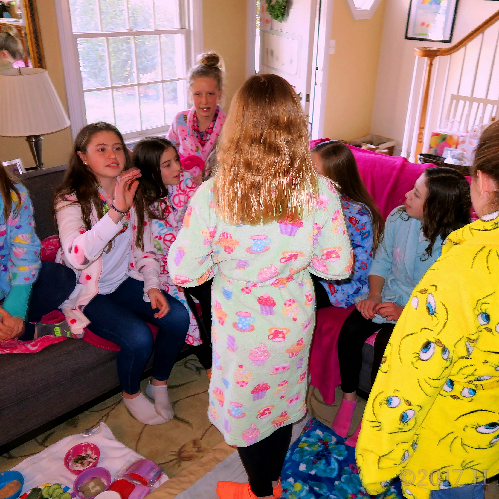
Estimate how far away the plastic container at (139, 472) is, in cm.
173.8
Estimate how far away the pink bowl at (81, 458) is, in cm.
179.7
